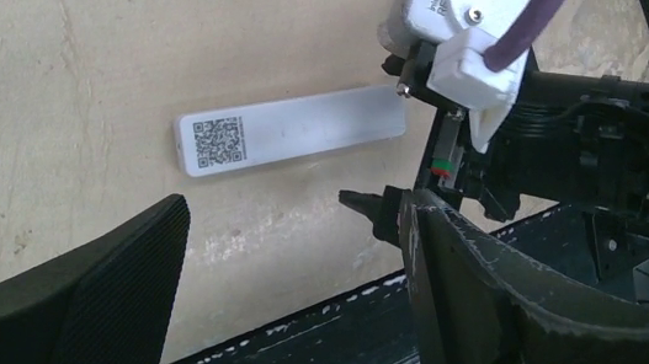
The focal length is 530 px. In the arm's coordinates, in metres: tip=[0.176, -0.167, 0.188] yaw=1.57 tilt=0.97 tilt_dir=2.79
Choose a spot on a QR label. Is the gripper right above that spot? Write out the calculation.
QR label: pixel (218, 133)
Spot straight below the gripper: (181, 164)
Error right in the picture ≈ 0.020 m
Error up in the picture ≈ 0.017 m
Picture right, in the arm's axes = (cos(yaw), sin(yaw)) = (cos(1.57), sin(1.57)) = (0.001, 1.000)
Picture up, in the arm's axes = (-sin(yaw), cos(yaw)) = (-1.000, 0.001)
Move = error right × picture right + error up × picture up = 0.020 × (0.001, 1.000) + 0.017 × (-1.000, 0.001) = (-0.017, 0.020) m
Goal = tip + move = (0.176, -0.167) + (-0.017, 0.020) = (0.159, -0.147) m
Length of the move = √((-0.017)² + 0.020²) = 0.026 m
Lined up (within 0.02 m)? 0.026 ≥ 0.02, so no
